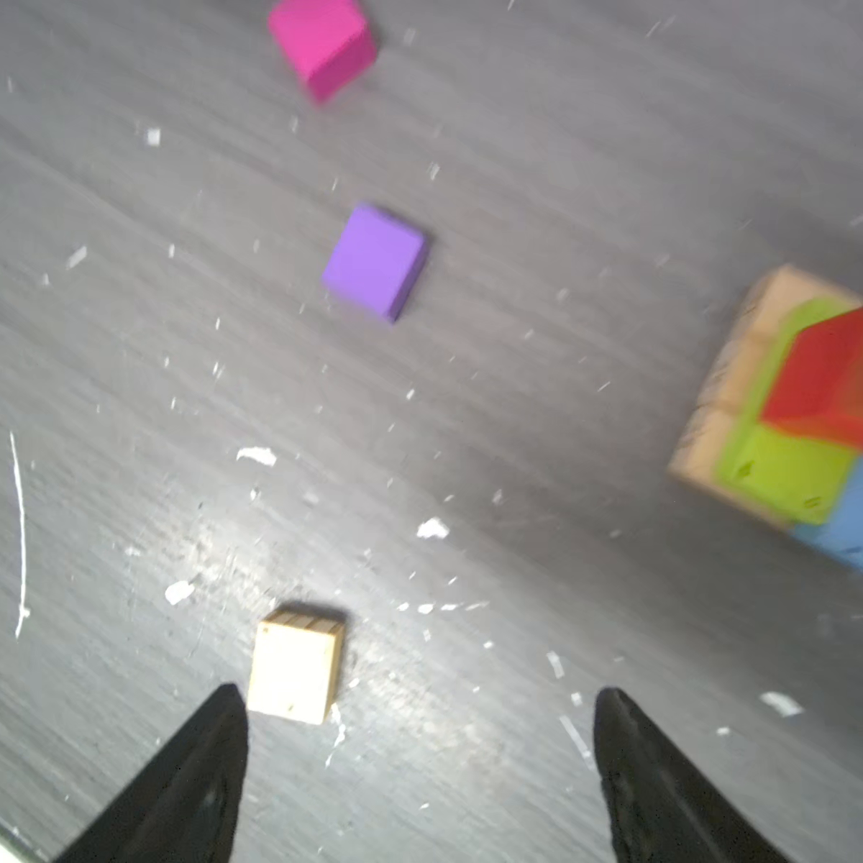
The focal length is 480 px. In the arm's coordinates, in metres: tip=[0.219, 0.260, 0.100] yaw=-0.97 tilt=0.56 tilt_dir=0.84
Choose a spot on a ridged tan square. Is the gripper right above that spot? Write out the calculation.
Ridged tan square: at (298, 666)
Spot straight below the gripper: (460, 594)
Gap right in the picture: about -0.058 m
Gap up in the picture: about -0.022 m
Picture right, in the arm's axes = (cos(yaw), sin(yaw)) = (cos(-0.97), sin(-0.97)) = (0.565, -0.825)
Picture up, in the arm's axes = (-sin(yaw), cos(yaw)) = (0.825, 0.565)
Move = gap right * picture right + gap up * picture up = -0.058 * (0.565, -0.825) + (-0.022) * (0.825, 0.565) = (-0.051, 0.035) m
Goal = tip + move = (0.219, 0.260) + (-0.051, 0.035) = (0.168, 0.295) m
Length of the move = sqrt((-0.051)^2 + 0.035^2) = 0.062 m
Lined up (within 0.02 m)? 0.062 >= 0.02, so no
